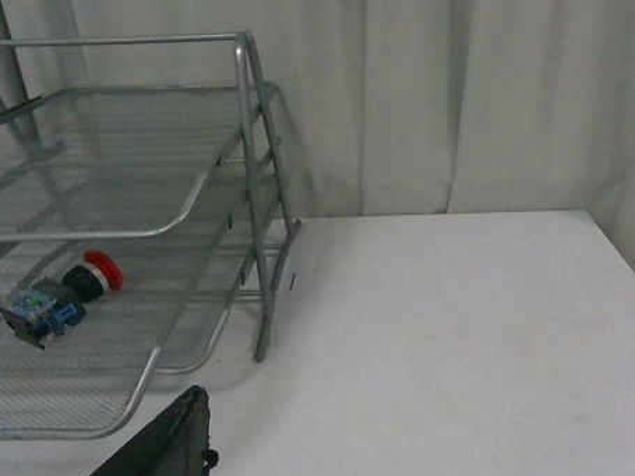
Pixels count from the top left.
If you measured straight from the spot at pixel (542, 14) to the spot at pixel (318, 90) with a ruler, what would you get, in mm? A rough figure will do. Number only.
258

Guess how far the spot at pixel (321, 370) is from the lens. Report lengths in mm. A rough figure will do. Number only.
485

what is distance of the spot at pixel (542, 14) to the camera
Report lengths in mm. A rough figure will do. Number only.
588

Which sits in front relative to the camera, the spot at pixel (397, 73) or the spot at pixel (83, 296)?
spot at pixel (83, 296)

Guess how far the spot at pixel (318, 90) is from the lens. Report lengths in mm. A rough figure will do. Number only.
654

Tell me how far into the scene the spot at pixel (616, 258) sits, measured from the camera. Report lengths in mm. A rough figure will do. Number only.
611

